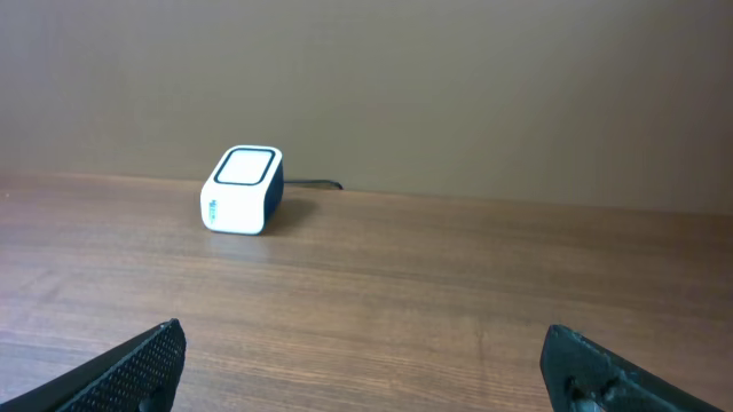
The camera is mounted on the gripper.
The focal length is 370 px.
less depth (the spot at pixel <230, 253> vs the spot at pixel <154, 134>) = the spot at pixel <230, 253>
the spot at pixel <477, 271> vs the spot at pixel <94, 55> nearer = the spot at pixel <477, 271>
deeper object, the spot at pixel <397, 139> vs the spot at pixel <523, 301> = the spot at pixel <397, 139>
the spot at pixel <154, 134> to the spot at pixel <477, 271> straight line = 58 centimeters
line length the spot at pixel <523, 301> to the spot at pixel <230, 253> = 34 centimeters
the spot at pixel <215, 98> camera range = 60 centimeters
